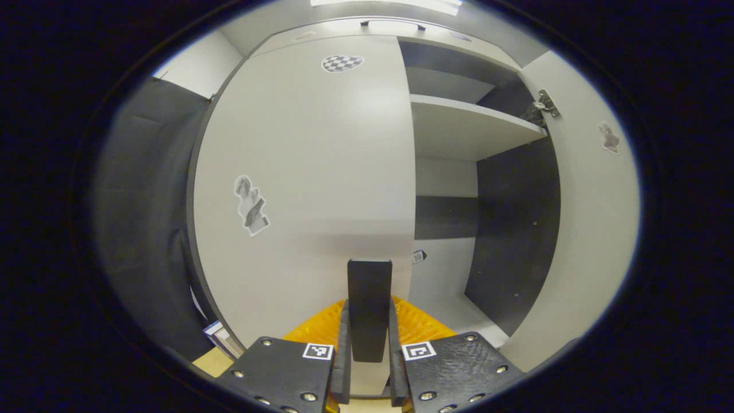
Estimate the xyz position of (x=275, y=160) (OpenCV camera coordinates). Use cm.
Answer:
(-8.8, -5.5, 15.8)

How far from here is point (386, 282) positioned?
0.378 ft

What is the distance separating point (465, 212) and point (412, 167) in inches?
12.16

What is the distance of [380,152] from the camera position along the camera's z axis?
15.6 cm

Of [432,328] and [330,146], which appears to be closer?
[432,328]

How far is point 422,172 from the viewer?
39.0 centimetres

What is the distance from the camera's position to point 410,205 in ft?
0.520

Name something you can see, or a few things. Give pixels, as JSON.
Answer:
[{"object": "dark inner wall", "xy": [513, 229]}, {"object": "pale shelf", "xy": [470, 123]}]

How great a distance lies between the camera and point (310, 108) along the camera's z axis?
0.503 feet

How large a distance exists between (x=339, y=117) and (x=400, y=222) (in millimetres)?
125

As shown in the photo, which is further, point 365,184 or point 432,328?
point 365,184

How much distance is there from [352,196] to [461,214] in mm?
335

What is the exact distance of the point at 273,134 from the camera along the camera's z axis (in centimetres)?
15.6

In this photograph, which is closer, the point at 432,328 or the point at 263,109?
the point at 432,328

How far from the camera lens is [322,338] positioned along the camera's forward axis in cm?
7.8

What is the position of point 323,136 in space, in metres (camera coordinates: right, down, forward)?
(-0.040, -0.078, 0.156)

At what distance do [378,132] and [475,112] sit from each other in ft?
0.400

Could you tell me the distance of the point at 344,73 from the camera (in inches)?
5.90
